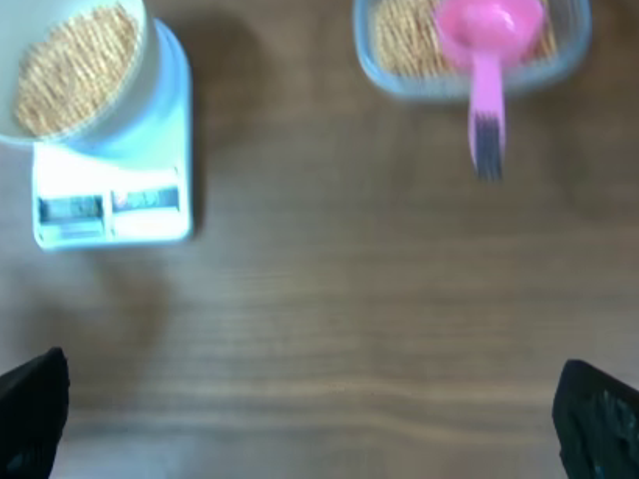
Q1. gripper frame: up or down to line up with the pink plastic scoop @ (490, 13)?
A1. Up

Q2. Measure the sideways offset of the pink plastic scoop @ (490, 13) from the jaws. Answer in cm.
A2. Right: 13.4cm

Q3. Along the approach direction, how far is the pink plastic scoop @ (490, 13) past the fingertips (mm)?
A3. About 338mm

